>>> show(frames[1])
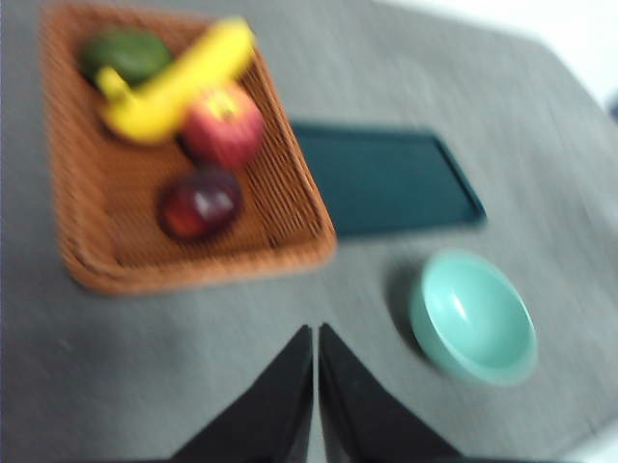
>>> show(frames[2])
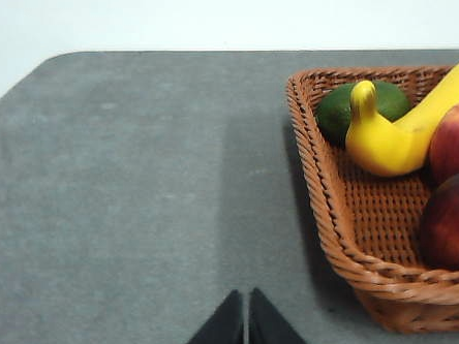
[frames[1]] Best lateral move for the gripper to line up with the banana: left.
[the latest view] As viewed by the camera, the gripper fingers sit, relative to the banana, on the left.
